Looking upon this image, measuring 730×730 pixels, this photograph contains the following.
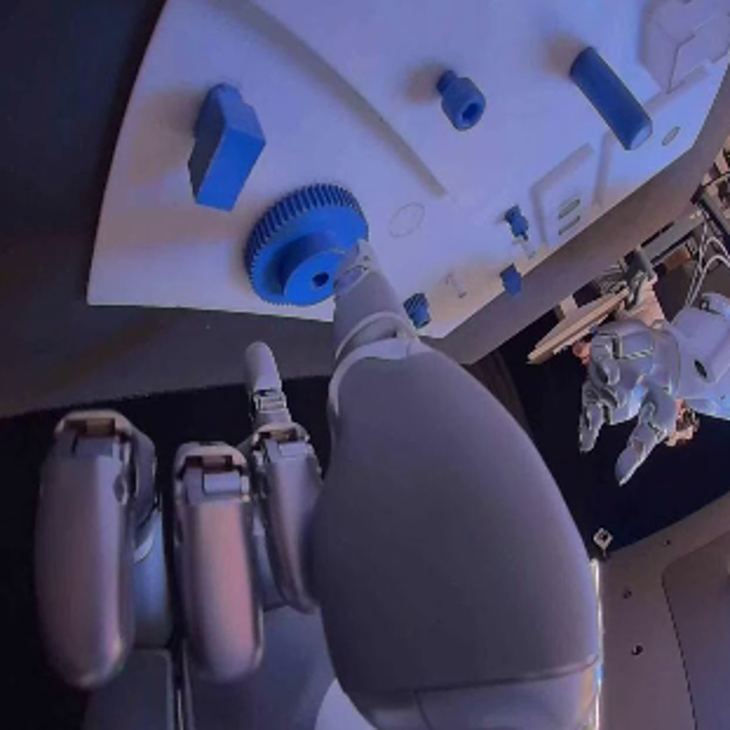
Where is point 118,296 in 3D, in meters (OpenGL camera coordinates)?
(-0.106, 0.027, -0.111)

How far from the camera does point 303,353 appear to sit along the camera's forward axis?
265mm

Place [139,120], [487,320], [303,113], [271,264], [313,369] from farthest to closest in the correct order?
1. [487,320]
2. [313,369]
3. [271,264]
4. [303,113]
5. [139,120]

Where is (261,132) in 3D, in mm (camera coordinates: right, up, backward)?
(-26, 50, -74)

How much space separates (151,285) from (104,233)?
3.3 centimetres

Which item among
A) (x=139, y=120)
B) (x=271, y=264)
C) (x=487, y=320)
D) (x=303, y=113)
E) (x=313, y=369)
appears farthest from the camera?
(x=487, y=320)

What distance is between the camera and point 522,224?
20.9cm

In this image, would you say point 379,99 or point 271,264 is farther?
point 271,264

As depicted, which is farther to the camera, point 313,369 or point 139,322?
point 313,369

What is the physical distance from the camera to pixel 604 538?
2190mm

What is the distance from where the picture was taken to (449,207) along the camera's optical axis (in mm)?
181

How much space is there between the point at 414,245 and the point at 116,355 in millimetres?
186

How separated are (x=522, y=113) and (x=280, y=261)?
12.9 centimetres

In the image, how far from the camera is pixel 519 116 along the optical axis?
12.9 centimetres

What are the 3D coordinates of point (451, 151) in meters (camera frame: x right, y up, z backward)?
(0.039, 0.076, -0.128)

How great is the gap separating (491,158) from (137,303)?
0.599ft

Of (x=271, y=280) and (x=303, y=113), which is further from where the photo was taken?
(x=271, y=280)

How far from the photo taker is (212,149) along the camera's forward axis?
0.226 ft

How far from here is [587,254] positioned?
1.344 feet

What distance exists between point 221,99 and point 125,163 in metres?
0.036

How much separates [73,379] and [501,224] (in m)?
0.297

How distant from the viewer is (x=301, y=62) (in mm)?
80

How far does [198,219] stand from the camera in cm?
10.8
